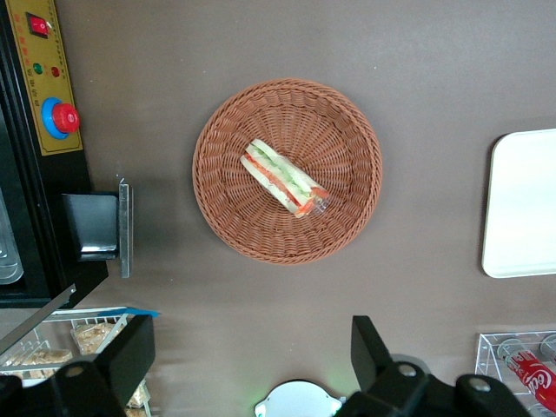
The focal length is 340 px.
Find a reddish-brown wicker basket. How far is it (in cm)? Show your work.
Position in the image: (227, 218)
Endpoints: (192, 171), (381, 171)
Size in pixels = 381 - 192 = 189 px
True size ≈ 29.3 cm
Distance = focal length × true size / size in pixels = 340 × 29.3 / 189 = 52.7 cm
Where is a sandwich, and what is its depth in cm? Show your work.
Position in the image: (286, 178)
Endpoints: (272, 194), (295, 166)
Size in pixels = √((295 - 272)² + (194 - 166)²) = 36 px
True size ≈ 5.1 cm
Distance = focal length × true size / size in pixels = 340 × 5.1 / 36 = 48.2 cm
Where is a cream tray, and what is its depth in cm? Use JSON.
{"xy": [521, 204], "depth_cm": 58.4}
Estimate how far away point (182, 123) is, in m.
0.56
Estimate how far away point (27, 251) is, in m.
0.46
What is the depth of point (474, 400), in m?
0.09
